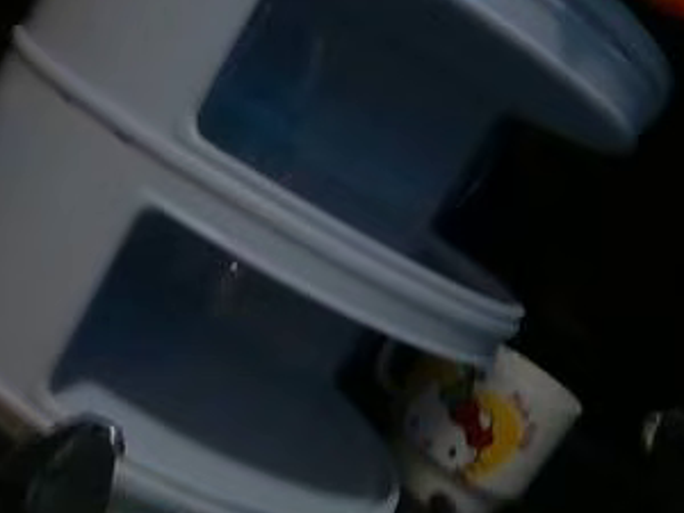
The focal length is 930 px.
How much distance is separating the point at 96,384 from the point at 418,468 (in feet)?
0.678

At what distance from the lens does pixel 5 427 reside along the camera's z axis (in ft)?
0.995

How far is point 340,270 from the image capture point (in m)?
0.298

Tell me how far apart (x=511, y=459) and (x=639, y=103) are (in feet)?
0.698

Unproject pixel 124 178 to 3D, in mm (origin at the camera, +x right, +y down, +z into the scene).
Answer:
(-68, -25, 290)

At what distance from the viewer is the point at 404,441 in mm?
483

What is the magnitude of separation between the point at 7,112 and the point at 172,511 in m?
0.143

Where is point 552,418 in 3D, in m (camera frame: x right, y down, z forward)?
(0.106, 0.081, 0.469)

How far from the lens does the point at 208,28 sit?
0.285 metres

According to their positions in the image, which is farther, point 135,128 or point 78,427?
point 135,128

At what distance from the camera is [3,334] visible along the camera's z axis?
302 mm

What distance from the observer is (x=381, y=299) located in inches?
12.18

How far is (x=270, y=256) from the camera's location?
0.291 m

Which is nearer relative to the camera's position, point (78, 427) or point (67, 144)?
point (78, 427)

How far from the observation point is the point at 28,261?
299 mm

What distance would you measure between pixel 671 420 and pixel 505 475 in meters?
0.371
